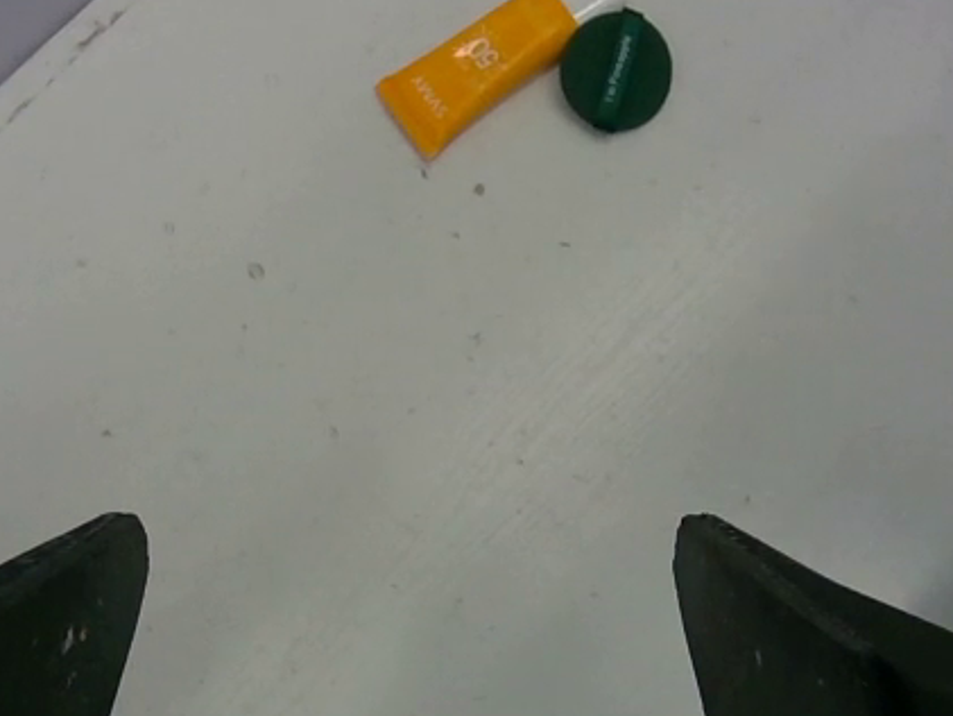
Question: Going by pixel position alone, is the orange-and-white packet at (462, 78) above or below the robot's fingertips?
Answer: above

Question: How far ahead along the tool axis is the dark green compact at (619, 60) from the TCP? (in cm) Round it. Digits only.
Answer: 30

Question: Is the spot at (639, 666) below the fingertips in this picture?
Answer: yes

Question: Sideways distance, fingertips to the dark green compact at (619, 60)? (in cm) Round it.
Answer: right by 9

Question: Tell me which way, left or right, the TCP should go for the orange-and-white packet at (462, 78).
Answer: right

